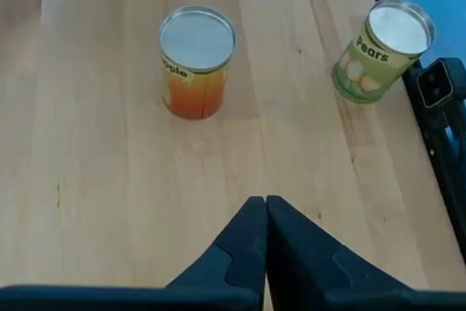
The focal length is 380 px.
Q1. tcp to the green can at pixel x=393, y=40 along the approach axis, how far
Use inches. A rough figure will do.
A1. 11

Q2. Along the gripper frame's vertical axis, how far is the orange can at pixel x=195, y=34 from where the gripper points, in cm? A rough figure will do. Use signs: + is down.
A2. -3

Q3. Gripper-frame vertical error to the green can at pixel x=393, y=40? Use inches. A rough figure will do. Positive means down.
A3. -1

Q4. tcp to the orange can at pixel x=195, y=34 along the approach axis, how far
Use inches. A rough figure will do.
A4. 10

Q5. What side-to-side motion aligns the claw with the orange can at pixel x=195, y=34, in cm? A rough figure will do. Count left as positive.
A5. 4

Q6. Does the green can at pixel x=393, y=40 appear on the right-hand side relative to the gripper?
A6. Yes.

